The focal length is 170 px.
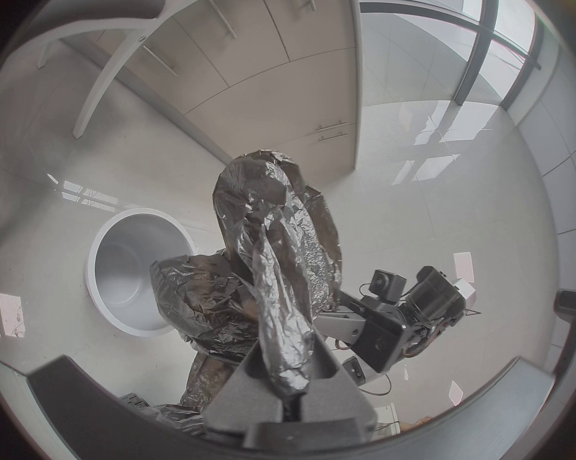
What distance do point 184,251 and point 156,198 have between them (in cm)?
31.2

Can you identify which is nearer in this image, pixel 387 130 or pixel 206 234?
pixel 206 234

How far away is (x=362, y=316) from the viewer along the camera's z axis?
0.469 ft

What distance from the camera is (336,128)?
0.708m

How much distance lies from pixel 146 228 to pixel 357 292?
103.5 cm

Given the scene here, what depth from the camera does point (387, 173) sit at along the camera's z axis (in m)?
0.983

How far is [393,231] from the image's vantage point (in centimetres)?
91.5

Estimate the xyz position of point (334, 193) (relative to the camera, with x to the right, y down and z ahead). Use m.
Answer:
(0.316, -0.246, 1.078)

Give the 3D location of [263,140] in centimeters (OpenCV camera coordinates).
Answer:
(-12.0, -43.9, 74.5)

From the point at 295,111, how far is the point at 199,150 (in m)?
0.517

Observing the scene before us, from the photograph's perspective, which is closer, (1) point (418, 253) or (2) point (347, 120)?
(2) point (347, 120)

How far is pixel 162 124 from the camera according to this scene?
517 mm

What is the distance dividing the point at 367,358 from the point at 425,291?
0.115 meters

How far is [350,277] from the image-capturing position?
95.0 centimetres

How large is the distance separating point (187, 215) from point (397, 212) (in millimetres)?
1153

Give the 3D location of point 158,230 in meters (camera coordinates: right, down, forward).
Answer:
(-0.294, 0.002, 0.316)

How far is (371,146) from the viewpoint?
1.051m

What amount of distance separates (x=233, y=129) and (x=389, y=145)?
105.7 centimetres

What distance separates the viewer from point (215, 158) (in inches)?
34.23

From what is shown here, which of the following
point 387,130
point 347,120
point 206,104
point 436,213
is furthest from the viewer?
point 387,130

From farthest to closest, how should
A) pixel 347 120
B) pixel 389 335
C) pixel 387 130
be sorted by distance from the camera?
1. pixel 387 130
2. pixel 347 120
3. pixel 389 335

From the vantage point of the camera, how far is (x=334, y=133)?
0.745 m

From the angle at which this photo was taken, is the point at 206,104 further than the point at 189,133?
No
